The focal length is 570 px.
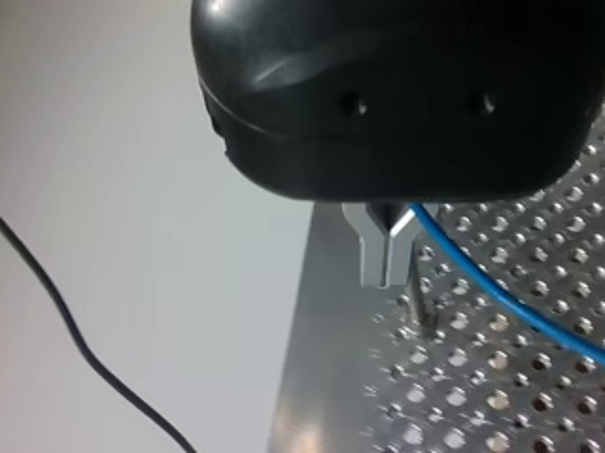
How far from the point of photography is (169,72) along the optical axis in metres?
0.483

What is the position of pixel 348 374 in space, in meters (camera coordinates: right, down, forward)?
(0.024, 0.078, 0.298)

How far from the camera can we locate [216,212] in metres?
0.388

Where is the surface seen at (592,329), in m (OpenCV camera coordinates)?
(0.144, 0.051, 0.276)

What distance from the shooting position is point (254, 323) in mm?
336

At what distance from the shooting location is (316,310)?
0.322 metres

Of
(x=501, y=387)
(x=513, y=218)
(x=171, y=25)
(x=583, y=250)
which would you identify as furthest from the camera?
(x=171, y=25)

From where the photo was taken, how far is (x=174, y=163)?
0.424m

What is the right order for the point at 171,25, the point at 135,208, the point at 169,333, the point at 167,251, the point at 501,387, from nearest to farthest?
the point at 501,387 → the point at 169,333 → the point at 167,251 → the point at 135,208 → the point at 171,25

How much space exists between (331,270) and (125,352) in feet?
0.434

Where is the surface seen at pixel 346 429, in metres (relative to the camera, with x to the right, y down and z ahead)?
(0.022, 0.102, 0.284)

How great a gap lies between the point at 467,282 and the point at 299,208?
0.120m

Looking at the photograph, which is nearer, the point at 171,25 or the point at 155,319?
the point at 155,319

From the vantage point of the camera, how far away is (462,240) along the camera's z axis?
320 mm

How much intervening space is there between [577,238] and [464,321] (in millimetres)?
77

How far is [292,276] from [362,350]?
6.8 cm

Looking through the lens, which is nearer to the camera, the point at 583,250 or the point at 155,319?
the point at 583,250

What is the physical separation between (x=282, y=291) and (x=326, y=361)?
0.183 feet

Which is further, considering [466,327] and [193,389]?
[193,389]

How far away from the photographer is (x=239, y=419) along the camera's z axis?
1.008ft

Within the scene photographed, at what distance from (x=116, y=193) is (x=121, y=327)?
0.357 feet

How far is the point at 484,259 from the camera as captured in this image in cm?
31.0

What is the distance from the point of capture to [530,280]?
29.7 centimetres
